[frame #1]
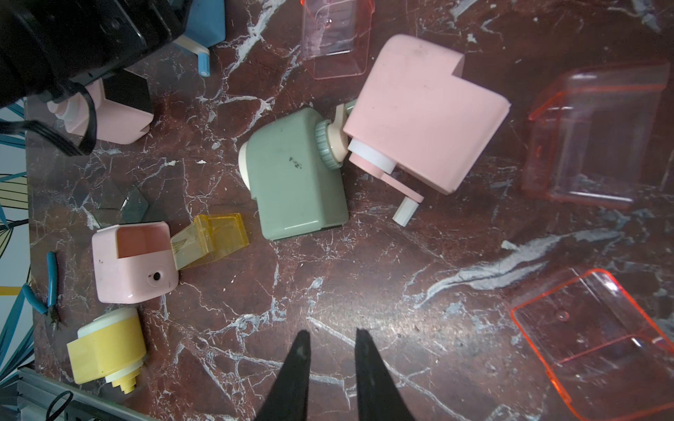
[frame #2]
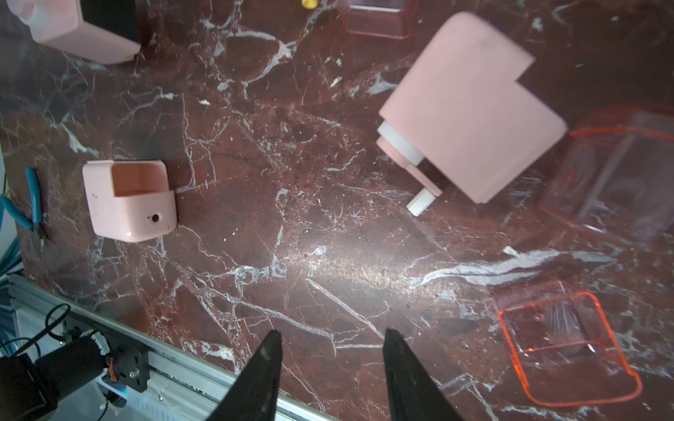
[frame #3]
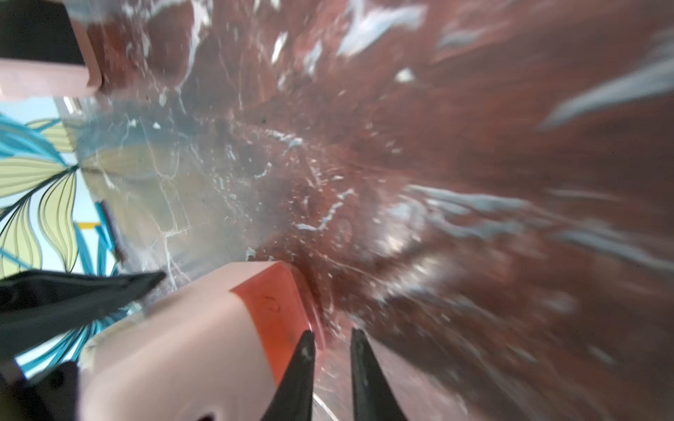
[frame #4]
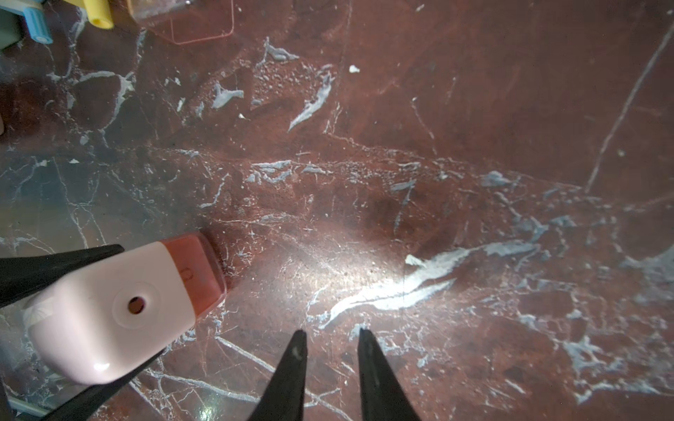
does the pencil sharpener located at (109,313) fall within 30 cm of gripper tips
yes
